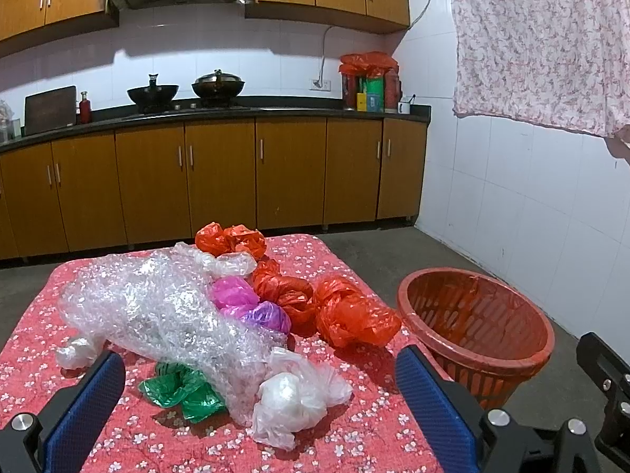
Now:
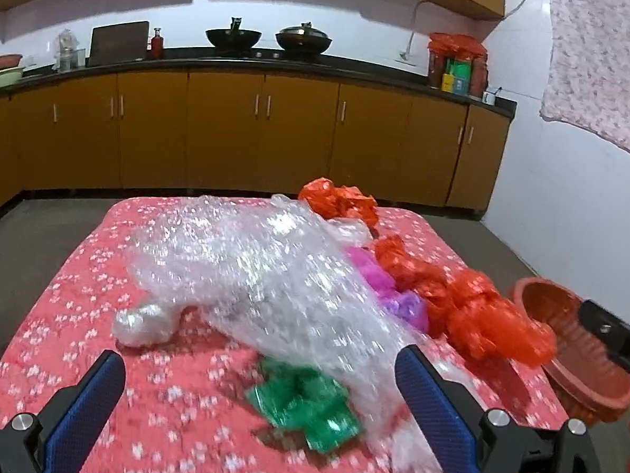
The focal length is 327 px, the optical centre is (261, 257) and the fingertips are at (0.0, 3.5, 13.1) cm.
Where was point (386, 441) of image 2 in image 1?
[251, 414]
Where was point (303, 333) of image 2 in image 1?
[165, 338]
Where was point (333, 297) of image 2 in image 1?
[181, 312]
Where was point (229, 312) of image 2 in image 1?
[121, 331]
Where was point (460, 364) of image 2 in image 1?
[330, 354]
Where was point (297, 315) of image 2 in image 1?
[159, 327]
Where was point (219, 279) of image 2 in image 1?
[116, 312]
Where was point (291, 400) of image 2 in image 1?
[175, 390]
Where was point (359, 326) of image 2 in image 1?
[202, 330]
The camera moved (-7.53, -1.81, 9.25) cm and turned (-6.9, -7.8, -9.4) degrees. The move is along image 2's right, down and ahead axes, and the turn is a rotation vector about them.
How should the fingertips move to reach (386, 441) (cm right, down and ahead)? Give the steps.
Match in image 1: (251, 414)
Lens distortion: too large to triangulate
Estimated depth ≈ 17.3 cm
Right of the camera ≈ 8.0 cm
Down from the camera ≈ 11.7 cm
Offset = (right, down, depth) - fingertips = (8.0, 11.7, 17.3) - (0.0, 3.5, 13.1) = (8.0, 8.2, 4.2) cm
Between the fingers? no
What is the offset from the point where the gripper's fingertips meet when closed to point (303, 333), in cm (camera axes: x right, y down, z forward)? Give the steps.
Match in image 1: (165, 338)
Lens distortion: too large to triangulate
Estimated depth ≈ 17.8 cm
Right of the camera = (x - centre x) * depth / focal length = (303 - 261) * 17.8 / 327 = 2.3 cm
Down from the camera = (y - centre y) * depth / focal length = (333 - 257) * 17.8 / 327 = 4.1 cm
Offset = (right, down, depth) - fingertips = (2.3, 4.1, 17.8) - (0.0, 3.5, 13.1) = (2.3, 0.6, 4.7) cm
Between the fingers? no
